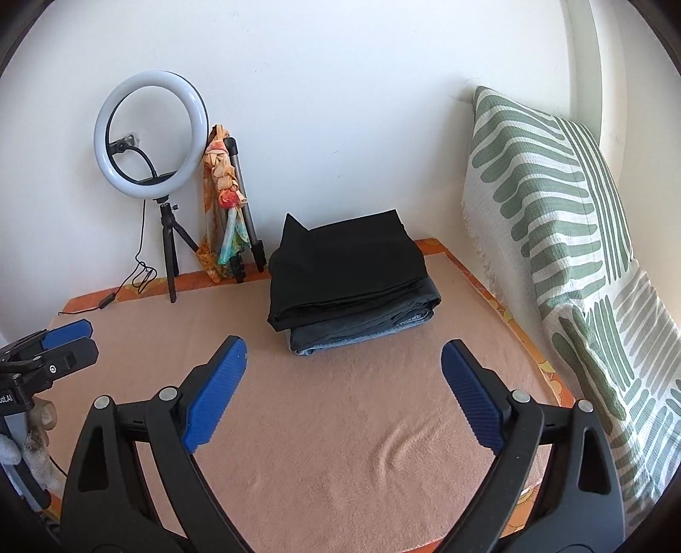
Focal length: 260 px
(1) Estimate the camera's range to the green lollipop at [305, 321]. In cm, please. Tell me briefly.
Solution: I don't see a green lollipop.
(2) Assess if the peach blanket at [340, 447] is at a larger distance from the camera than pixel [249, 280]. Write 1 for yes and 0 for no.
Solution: 0
